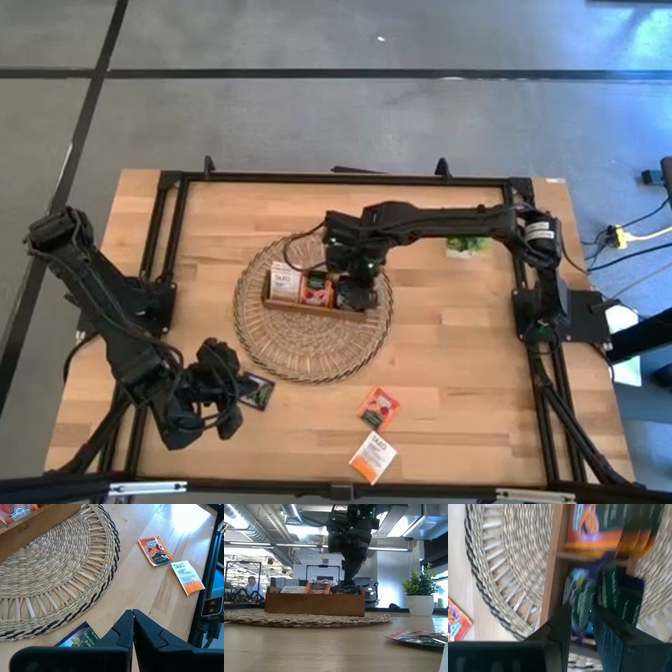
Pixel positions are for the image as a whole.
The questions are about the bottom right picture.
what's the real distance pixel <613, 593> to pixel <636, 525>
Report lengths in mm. 50mm.
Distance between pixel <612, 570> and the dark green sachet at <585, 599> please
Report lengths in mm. 31mm.
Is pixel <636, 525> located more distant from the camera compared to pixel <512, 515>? No.
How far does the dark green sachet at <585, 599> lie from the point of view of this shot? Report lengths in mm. 121mm.
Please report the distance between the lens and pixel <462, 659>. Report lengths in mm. 36mm.
